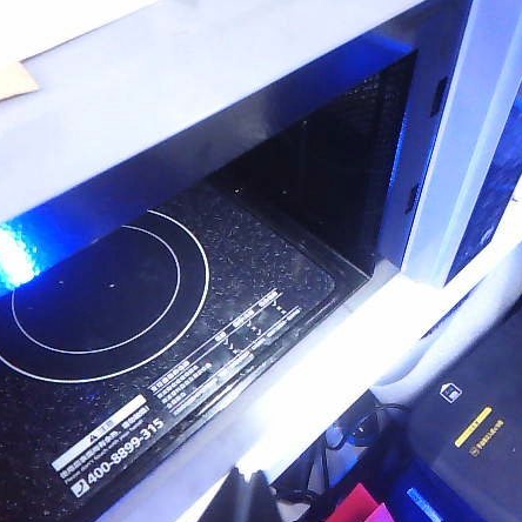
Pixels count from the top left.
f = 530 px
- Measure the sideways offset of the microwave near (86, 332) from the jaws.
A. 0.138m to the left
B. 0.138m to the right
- A
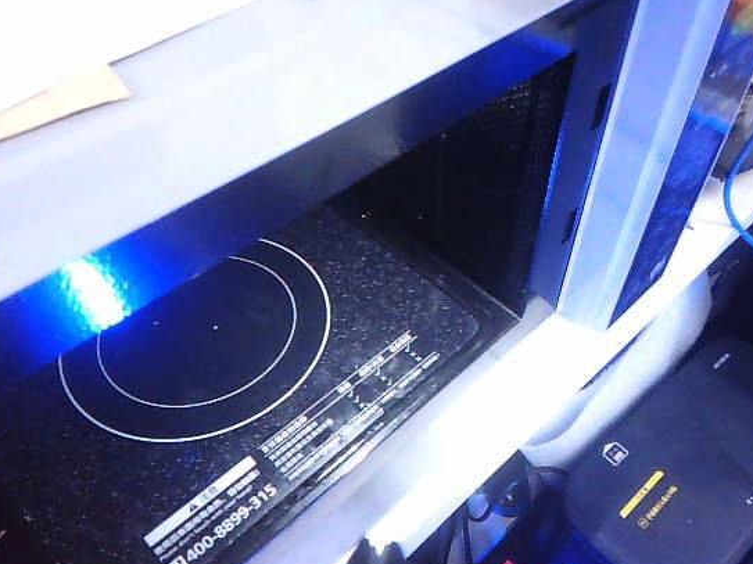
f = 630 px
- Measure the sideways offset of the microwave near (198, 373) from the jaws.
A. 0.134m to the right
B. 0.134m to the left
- B
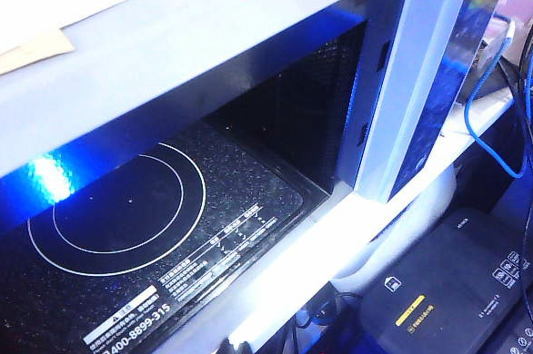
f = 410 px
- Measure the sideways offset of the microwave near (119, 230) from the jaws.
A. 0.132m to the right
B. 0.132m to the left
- B
